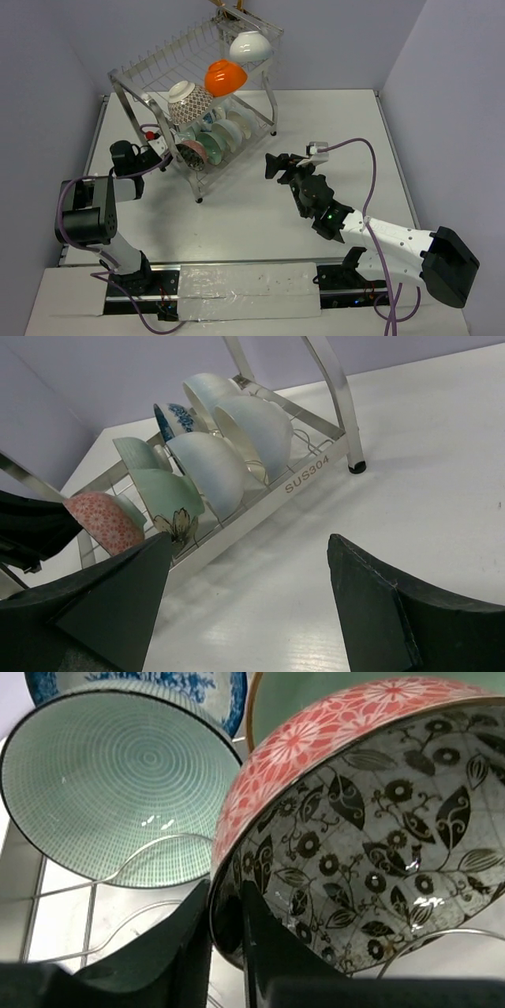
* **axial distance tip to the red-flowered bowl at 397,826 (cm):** 3.3
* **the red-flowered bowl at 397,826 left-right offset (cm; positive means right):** 6.5
